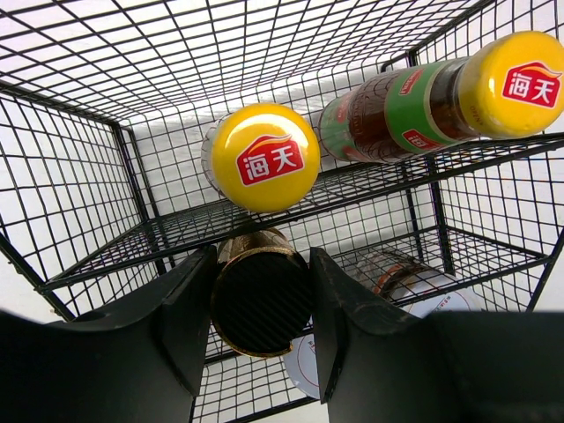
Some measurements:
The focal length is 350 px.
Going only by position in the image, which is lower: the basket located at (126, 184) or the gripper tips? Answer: the gripper tips
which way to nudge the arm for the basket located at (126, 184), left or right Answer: left
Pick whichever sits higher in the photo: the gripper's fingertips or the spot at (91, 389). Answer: the gripper's fingertips
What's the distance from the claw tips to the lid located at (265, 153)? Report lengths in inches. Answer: 2.4
